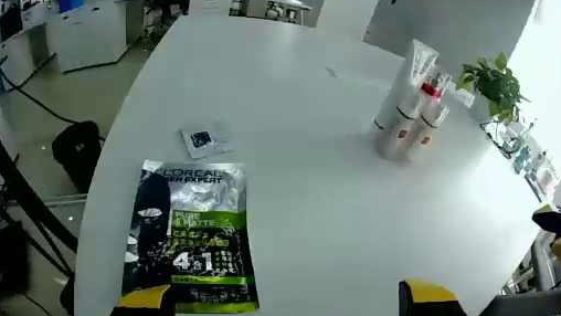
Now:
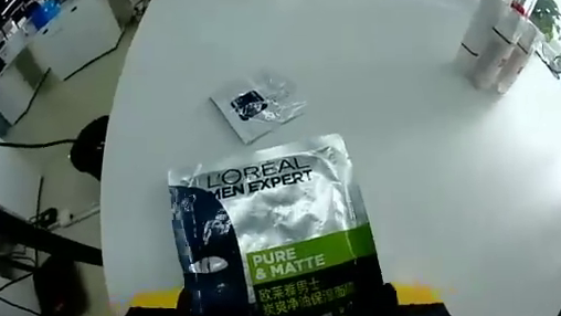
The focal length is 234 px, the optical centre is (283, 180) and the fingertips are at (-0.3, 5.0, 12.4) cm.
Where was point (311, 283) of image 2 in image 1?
[203, 233]
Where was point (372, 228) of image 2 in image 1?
[247, 216]
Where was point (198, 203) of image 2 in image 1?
[155, 180]
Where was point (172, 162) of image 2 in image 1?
[147, 158]
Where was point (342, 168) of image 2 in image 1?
[239, 181]
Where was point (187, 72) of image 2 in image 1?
[172, 108]
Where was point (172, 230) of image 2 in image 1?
[136, 191]
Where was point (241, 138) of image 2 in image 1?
[190, 156]
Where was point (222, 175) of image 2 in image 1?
[173, 170]
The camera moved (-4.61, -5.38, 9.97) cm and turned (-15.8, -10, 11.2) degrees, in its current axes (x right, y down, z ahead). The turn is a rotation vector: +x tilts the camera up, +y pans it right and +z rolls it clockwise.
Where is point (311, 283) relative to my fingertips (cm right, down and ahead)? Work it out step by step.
Same point in image 1: (203, 233)
Lens distortion: small
Without the rotation = (203, 233) rotated by (15.8, 10, -11.2) degrees = (253, 177)
Disparity in y = 177 - 283 = -106 px
Pixels from centre = 177 - 180 = -3 px
Depth = (focal length * move down - pixels from centre * move ahead) / disparity = (234 * (-5.38) - (-3) * 9.97) / (-106) = (-1258.92 - (-29.91)) / (-106) = -1229.01 / (-106) = 11.6 cm
Right of the camera ≈ 1.5 cm
Down from the camera ≈ 5.5 cm
Offset = (right, down, depth) - fingertips = (1.5, 5.5, 11.6) - (-0.3, 5.0, 12.4) = (1.8, 0.5, -0.8) cm
Between the fingers? yes
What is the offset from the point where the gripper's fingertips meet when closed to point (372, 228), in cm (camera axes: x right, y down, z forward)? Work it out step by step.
Same point in image 1: (247, 216)
Lens distortion: small
Without the rotation = (247, 216) rotated by (15.8, 10, -11.2) degrees = (289, 153)
Disparity in x = 289 - 372 = -83 px
Pixels from centre = 289 - 283 = 6 px
Depth = (focal length * move right - pixels from centre * move ahead) / disparity = (234 * (-4.61) - 6 * 9.97) / (-83) = (-1078.74 - 59.82) / (-83) = -1138.56 / (-83) = 13.7 cm
Right of the camera ≈ 5.6 cm
Down from the camera ≈ 3.0 cm
Offset = (right, down, depth) - fingertips = (5.6, 3.0, 13.7) - (-0.3, 5.0, 12.4) = (5.9, -2.0, 1.3) cm
Between the fingers? no
